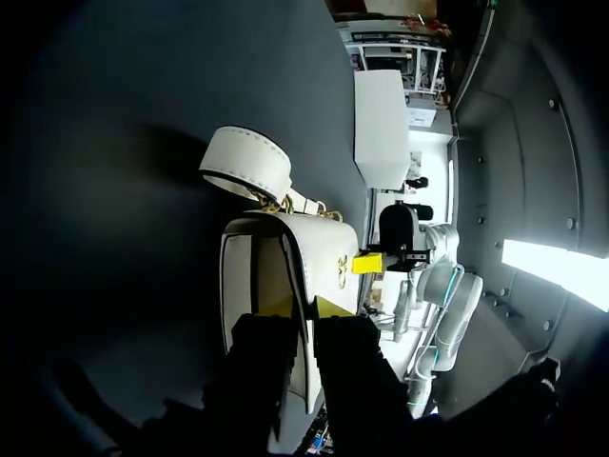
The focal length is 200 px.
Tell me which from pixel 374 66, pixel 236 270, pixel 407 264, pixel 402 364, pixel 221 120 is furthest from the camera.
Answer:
pixel 402 364

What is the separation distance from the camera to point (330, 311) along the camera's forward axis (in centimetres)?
9.5

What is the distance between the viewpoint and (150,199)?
0.237 ft

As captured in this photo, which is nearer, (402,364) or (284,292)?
(284,292)

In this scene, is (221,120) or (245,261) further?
(245,261)

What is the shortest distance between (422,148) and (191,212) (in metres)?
6.116

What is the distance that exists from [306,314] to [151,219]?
0.093 m

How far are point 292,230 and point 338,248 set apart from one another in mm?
83

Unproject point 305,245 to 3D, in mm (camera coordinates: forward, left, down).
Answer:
(113, -1, 10)

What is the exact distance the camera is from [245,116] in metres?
0.124

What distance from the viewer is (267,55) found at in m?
0.128

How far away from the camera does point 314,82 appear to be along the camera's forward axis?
0.739 ft

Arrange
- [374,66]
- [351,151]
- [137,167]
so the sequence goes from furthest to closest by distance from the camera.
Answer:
[374,66], [351,151], [137,167]

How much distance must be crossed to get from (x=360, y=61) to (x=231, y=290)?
362.5 centimetres

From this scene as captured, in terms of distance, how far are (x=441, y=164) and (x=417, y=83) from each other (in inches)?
106.19

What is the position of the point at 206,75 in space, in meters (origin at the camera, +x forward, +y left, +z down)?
(0.084, 0.058, -0.090)

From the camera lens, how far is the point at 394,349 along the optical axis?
12.691ft

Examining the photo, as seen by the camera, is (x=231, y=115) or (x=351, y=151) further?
(x=351, y=151)

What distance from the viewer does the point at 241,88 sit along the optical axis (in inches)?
4.44

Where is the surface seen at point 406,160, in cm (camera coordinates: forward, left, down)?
(44.4, -26.0, -16.9)

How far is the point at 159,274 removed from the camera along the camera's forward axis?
79 millimetres

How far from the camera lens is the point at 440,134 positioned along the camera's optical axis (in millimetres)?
4047

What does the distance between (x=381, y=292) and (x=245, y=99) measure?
493.7 centimetres
